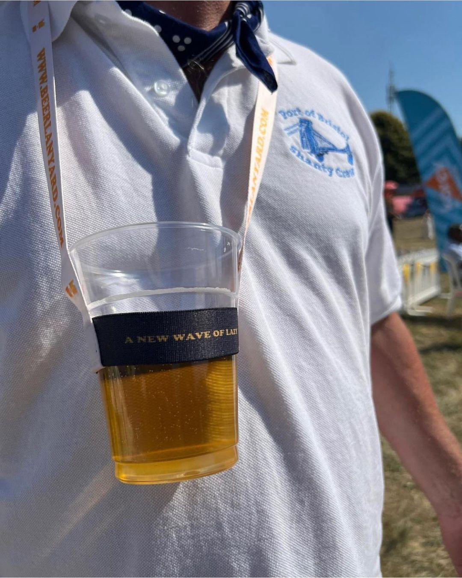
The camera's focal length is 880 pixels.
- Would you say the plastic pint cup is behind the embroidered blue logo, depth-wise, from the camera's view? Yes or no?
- no
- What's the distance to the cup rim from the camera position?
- about 50.6 centimeters
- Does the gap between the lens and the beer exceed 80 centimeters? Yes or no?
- no
